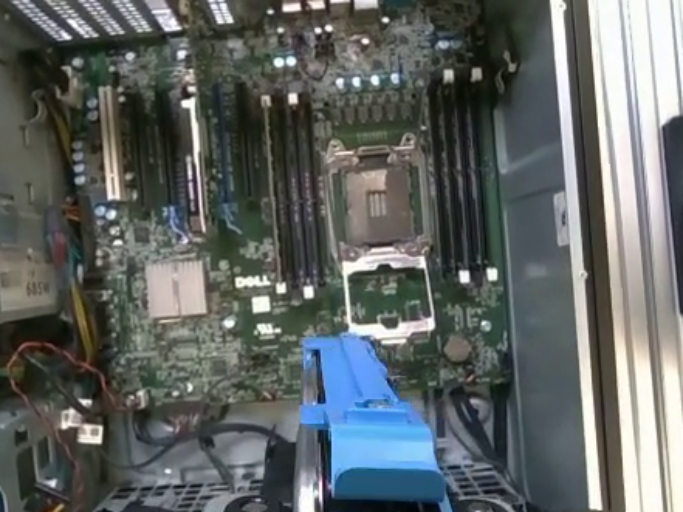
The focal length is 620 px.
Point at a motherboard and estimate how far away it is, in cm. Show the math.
Position in the image: (285, 175)
Opposite edges: (85, 214), (496, 184)
Apparent size = sqrt((496 - 85)^2 + (214 - 184)^2) = 412 px
True size ≈ 31.5 cm
Distance = focal length * true size / apparent size = 620 * 31.5 / 412 = 47.4 cm
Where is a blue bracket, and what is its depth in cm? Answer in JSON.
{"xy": [384, 460], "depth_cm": 10.3}
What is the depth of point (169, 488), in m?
0.477
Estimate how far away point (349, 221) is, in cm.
46.6
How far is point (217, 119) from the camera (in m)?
0.461
